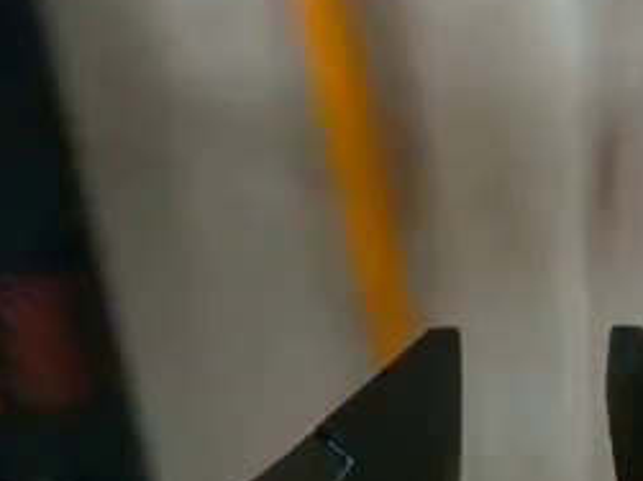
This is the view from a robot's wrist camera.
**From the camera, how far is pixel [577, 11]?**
119 millimetres.

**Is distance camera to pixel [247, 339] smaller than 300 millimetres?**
Yes.

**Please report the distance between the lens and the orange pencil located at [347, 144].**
130 millimetres.

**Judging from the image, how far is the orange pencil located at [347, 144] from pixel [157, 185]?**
29 millimetres.

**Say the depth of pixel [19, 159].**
130 millimetres.

